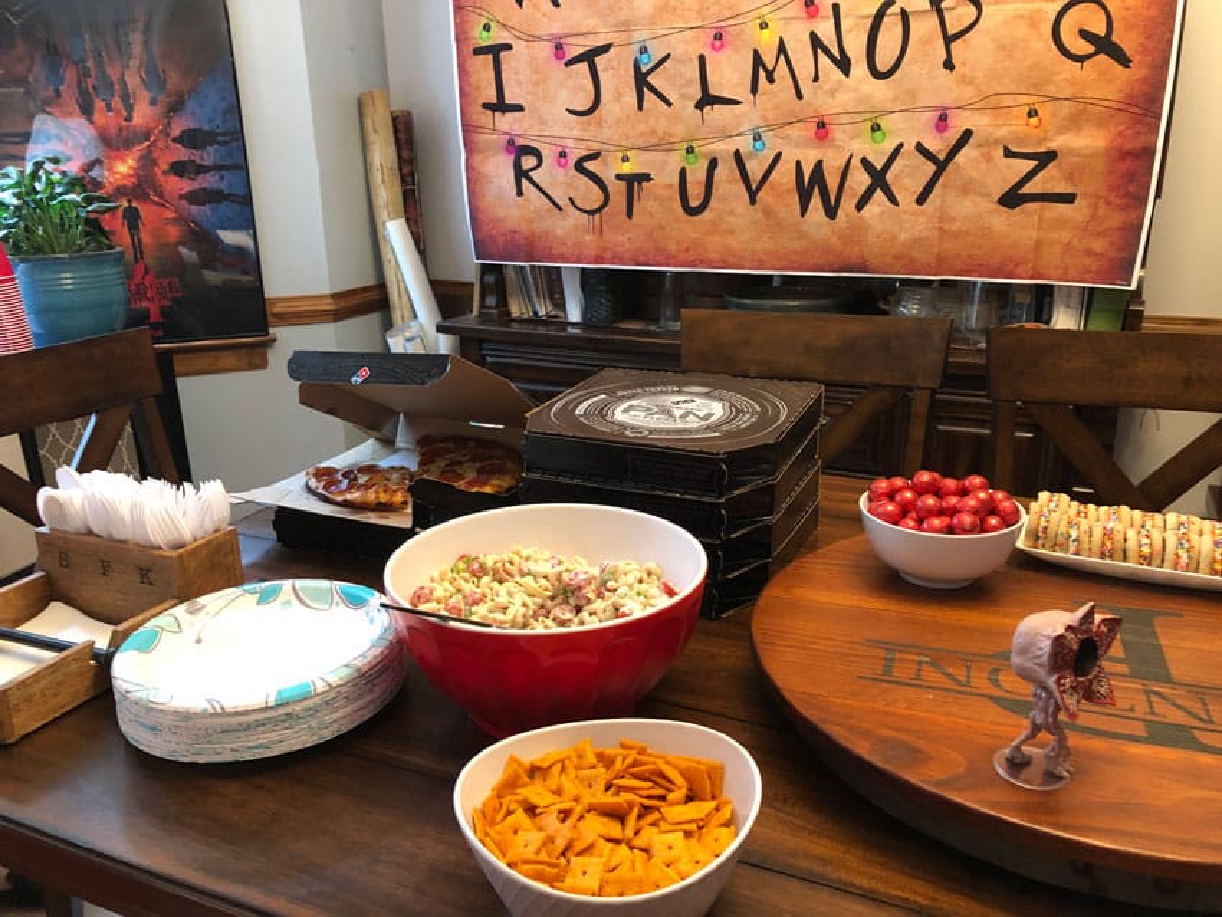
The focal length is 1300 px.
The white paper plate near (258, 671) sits 1.24 m from the camera.
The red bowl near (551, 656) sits 1.11 m from the camera.
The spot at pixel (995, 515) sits 1.36 m from the camera.
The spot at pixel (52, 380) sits 1.83 m from the camera.
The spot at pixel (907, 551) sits 1.35 m from the camera.
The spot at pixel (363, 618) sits 1.31 m from the camera.
